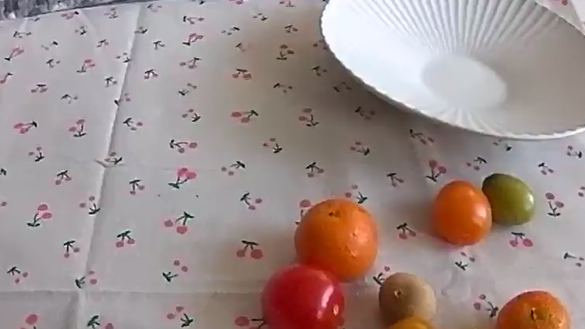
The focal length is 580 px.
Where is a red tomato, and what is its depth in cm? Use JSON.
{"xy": [303, 302], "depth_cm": 25.5}
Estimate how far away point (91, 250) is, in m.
0.31
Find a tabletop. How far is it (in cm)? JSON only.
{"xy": [96, 141], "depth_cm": 37.2}
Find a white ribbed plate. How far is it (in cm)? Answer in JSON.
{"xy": [391, 24], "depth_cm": 41.1}
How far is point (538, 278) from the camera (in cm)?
27.8
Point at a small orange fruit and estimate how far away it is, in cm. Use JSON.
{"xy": [462, 212], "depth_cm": 28.8}
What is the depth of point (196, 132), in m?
0.37
